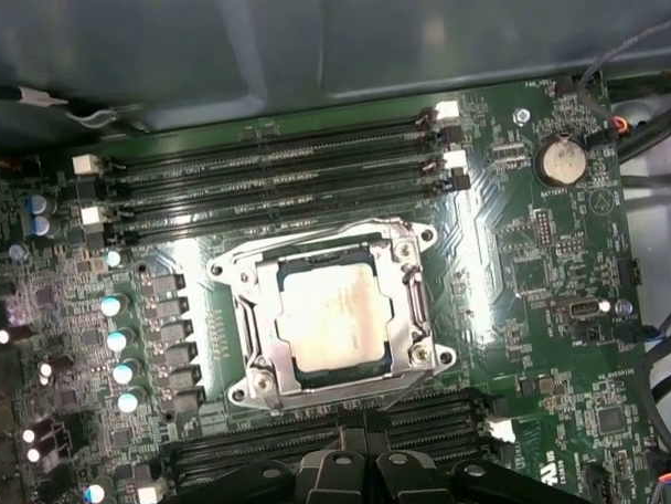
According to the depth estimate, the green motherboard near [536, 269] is 20 centimeters from the camera.
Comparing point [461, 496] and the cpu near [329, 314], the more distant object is the cpu near [329, 314].
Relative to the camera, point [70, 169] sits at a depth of 19 centimeters.
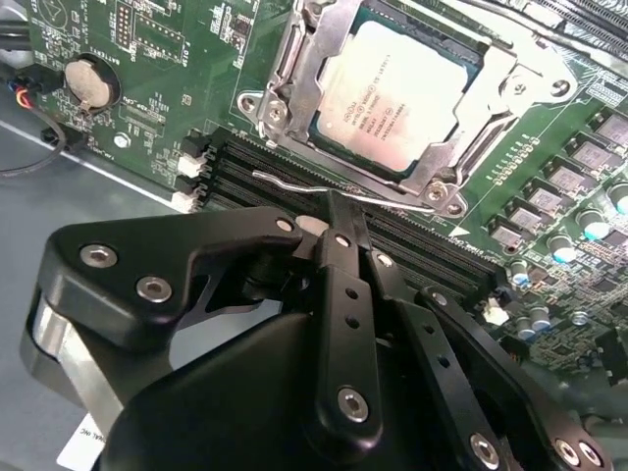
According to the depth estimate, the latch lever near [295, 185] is 17 centimeters from the camera.
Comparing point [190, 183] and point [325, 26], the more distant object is point [190, 183].
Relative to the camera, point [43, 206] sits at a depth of 17 centimeters.
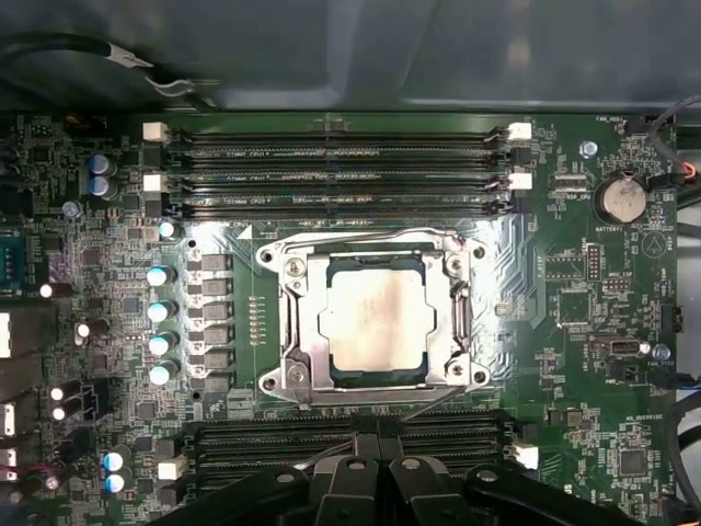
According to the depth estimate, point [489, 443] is 20 centimeters from the camera.
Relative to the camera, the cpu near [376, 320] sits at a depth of 19 centimeters.
